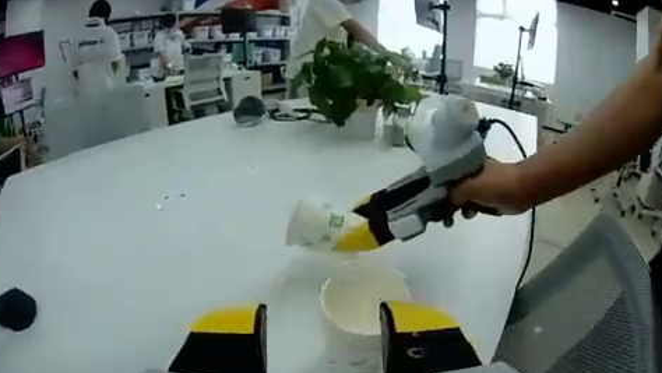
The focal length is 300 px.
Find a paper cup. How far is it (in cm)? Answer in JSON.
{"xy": [316, 228], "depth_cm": 33.1}
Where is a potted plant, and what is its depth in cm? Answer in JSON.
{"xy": [349, 81], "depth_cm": 79.3}
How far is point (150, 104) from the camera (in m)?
2.421
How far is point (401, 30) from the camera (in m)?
5.465
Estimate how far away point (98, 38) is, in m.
1.604
